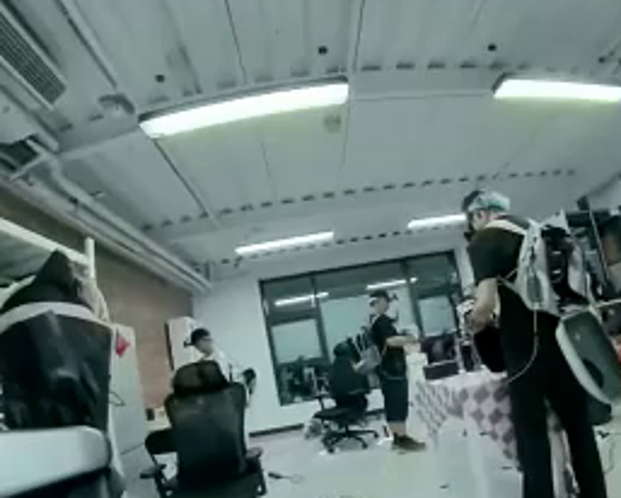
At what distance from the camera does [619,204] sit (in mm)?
4623

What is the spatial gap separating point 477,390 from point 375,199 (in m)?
3.056

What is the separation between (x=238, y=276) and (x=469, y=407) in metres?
3.883

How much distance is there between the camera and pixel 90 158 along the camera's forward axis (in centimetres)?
283.1

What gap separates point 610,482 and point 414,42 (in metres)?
3.001

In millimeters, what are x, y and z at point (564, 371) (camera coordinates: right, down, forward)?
(1156, 516, 1365)

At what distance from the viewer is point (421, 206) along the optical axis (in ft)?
14.457

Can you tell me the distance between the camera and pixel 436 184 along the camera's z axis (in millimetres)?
4345

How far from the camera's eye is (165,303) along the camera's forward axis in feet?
15.782

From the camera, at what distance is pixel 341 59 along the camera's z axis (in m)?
2.374

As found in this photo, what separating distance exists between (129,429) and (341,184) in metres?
3.204

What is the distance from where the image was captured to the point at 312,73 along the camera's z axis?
8.129 feet

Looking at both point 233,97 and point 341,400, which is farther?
point 341,400

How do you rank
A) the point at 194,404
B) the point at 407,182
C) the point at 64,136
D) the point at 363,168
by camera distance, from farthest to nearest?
the point at 407,182, the point at 363,168, the point at 64,136, the point at 194,404

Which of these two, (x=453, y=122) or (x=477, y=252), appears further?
(x=453, y=122)

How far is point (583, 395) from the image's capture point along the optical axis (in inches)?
52.67

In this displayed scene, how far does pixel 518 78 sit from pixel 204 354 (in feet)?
11.116

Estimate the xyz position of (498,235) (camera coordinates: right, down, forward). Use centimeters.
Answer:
(87.4, -8.6, 159.3)

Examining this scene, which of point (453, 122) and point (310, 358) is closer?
point (453, 122)

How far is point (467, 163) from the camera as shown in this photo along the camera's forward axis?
3972 millimetres

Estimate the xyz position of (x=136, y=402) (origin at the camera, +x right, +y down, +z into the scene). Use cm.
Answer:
(-120.8, 99.9, 222.7)

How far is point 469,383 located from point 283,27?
2.229 metres

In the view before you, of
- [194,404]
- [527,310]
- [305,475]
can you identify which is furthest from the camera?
[305,475]
